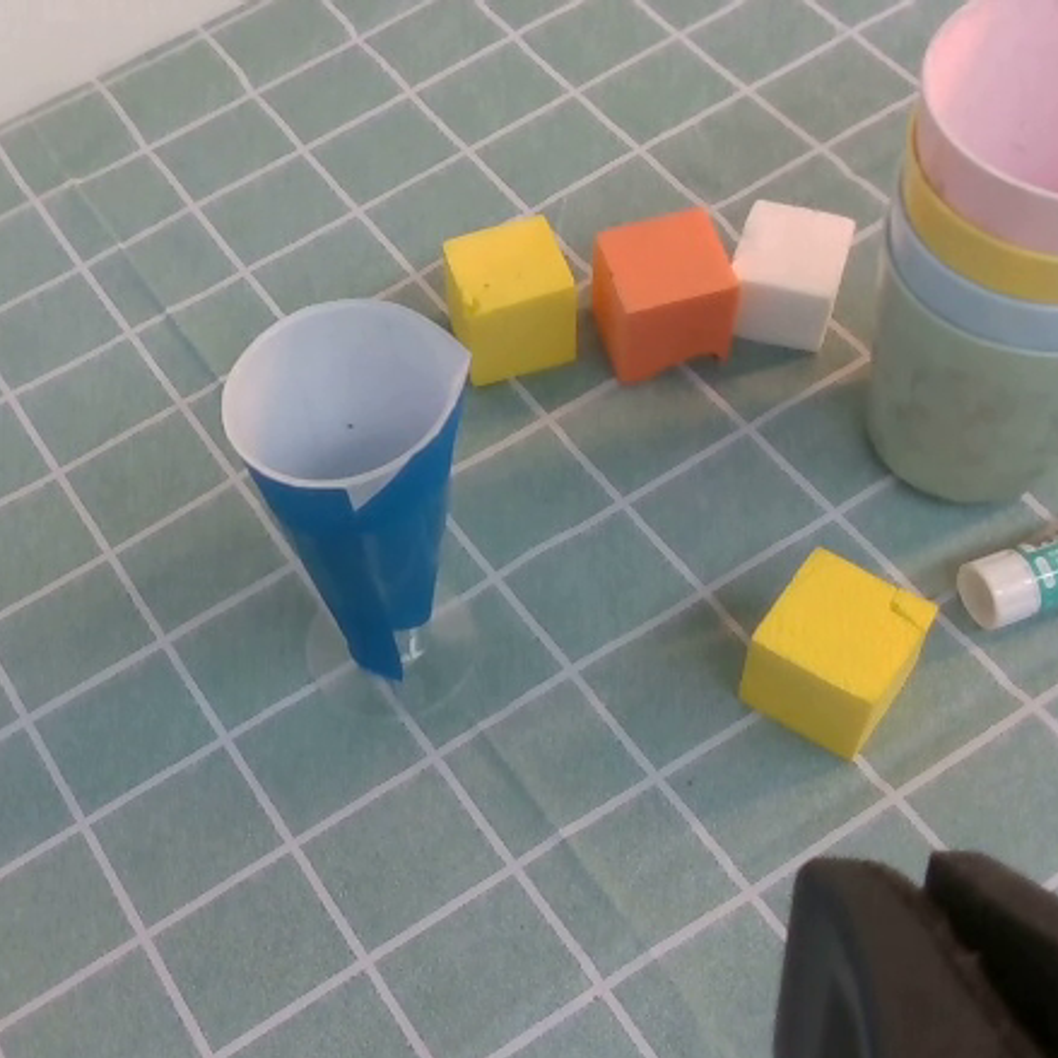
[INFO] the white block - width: 3.2cm
